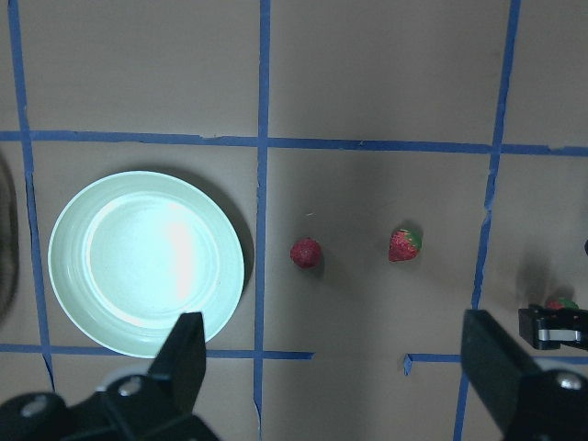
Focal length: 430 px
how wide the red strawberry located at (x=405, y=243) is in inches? Roughly 1.2 inches.
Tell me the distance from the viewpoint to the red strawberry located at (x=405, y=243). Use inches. The camera is 16.9 inches from the red strawberry located at (x=405, y=243).
